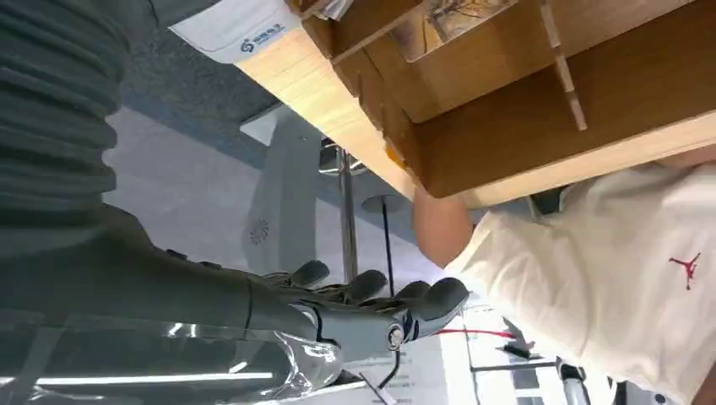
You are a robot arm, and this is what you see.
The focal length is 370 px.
What distance is the spot at pixel (409, 20) from the camera at? I need it in mm.

about 213 millimetres

What distance is the spot at pixel (480, 231) from the camera at? I need it in mm.

about 597 millimetres

What distance is the spot at pixel (490, 294) from the camera at? I need it in mm.

about 600 millimetres

What distance is the spot at pixel (566, 169) from the camera at? I need it in mm.

about 519 millimetres

What distance is the spot at pixel (625, 38) from the camera at? I need it in mm.

about 202 millimetres

What distance is the spot at pixel (539, 308) from the camera at? I need it in mm.

about 574 millimetres

